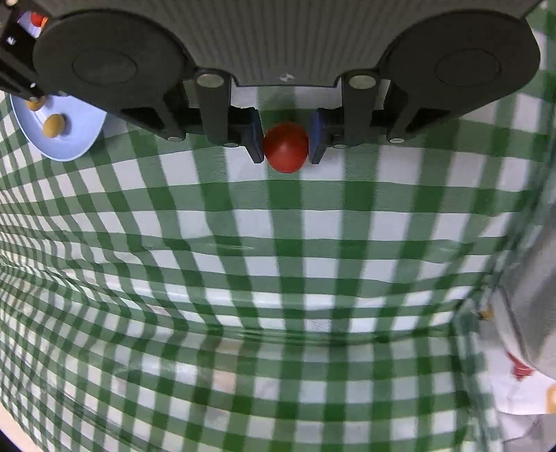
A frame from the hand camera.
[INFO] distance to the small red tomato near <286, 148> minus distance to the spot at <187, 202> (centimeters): -9
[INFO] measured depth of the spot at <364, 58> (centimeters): 5
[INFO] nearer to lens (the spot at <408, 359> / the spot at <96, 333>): spot at <408, 359>
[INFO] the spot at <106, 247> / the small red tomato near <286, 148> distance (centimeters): 30
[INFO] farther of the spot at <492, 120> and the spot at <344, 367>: spot at <344, 367>
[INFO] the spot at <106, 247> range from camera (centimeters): 29
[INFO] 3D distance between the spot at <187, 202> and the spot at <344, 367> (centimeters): 28
